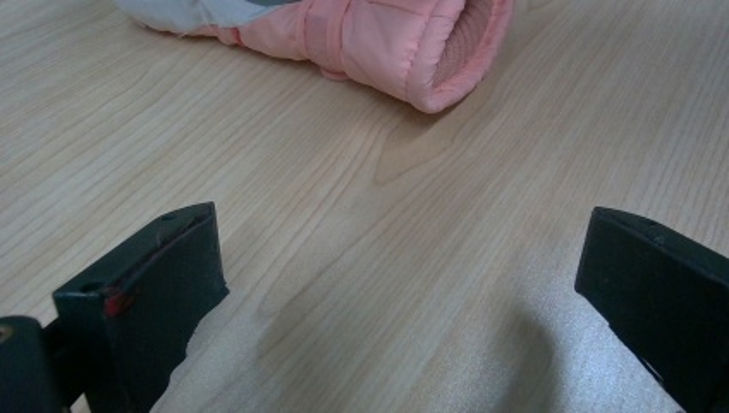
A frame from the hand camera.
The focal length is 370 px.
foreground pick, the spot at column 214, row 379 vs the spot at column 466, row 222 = The spot at column 214, row 379.
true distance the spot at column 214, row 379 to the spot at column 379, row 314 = 5 cm.
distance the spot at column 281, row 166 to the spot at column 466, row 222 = 7 cm.
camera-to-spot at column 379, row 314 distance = 11 cm.
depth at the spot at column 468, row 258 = 12 cm.
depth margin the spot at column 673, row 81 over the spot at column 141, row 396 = 9 cm.
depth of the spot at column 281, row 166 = 14 cm.
